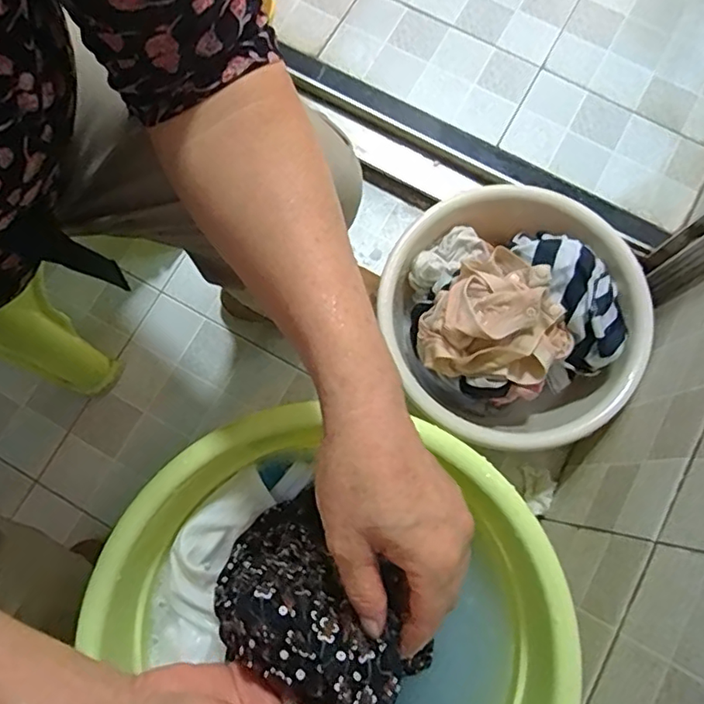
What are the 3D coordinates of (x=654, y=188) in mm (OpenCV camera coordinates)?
(426, -230, 802)

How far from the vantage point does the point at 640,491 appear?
0.522 metres

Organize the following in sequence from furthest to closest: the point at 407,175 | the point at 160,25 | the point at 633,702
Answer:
the point at 407,175 > the point at 633,702 > the point at 160,25

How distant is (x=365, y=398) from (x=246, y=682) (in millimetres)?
178

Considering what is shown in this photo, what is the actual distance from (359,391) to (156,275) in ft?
2.045

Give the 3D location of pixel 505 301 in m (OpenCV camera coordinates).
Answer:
(0.174, -0.057, 0.645)

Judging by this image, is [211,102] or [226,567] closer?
[211,102]

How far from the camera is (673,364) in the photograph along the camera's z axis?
0.596 metres

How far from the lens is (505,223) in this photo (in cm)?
72.1

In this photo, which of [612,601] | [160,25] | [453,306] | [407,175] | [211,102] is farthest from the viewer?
[407,175]

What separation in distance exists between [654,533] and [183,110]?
465 millimetres

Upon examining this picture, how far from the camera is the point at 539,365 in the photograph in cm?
65.3

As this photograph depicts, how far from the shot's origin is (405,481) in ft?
0.895

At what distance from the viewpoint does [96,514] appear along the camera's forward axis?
29.31 inches

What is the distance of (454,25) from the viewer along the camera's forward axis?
863 mm

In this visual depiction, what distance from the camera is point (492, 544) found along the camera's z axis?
18.52 inches

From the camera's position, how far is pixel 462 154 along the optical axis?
782 millimetres

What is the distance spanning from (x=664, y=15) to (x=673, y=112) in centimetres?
16.5

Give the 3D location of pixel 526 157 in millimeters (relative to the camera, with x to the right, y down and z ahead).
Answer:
(249, -279, 815)

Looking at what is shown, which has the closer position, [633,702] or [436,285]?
[633,702]

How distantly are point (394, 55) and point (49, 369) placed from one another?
65.5 cm

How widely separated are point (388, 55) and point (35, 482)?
783mm
